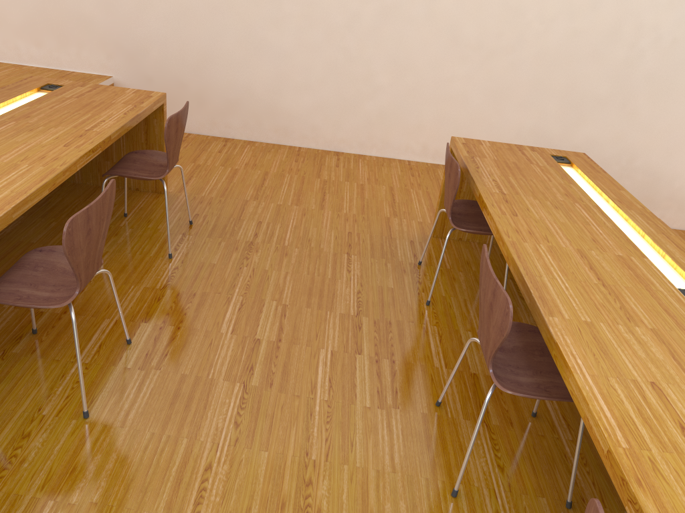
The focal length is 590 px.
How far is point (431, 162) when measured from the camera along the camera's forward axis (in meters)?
4.83

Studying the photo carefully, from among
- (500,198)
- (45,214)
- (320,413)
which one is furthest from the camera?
(45,214)

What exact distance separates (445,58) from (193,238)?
248 cm

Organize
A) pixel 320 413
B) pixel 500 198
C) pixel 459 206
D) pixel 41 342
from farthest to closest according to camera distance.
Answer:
pixel 459 206 > pixel 500 198 > pixel 41 342 > pixel 320 413

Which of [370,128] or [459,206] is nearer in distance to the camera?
[459,206]

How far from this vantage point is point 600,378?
4.72ft

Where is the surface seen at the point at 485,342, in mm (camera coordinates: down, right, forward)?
(257, 429, 1772)

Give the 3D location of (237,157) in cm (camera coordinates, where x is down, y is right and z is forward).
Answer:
(-73, -78, 436)

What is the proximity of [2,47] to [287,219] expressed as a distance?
9.23 ft

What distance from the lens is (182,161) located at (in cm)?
415

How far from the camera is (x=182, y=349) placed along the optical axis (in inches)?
90.8

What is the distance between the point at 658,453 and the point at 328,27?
3858 millimetres

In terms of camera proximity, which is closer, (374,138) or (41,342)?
(41,342)

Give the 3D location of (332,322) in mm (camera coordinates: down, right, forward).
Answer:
(291, -42, 2594)

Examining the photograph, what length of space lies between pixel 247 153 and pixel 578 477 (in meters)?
3.30

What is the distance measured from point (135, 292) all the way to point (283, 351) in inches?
29.8

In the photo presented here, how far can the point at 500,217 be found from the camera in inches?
90.5

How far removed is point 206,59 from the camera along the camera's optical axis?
450cm

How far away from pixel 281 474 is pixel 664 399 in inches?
42.9

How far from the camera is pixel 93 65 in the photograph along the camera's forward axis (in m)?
4.54

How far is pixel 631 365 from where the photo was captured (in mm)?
1502

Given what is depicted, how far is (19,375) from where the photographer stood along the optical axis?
2068 millimetres

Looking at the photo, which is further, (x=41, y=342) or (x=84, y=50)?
(x=84, y=50)
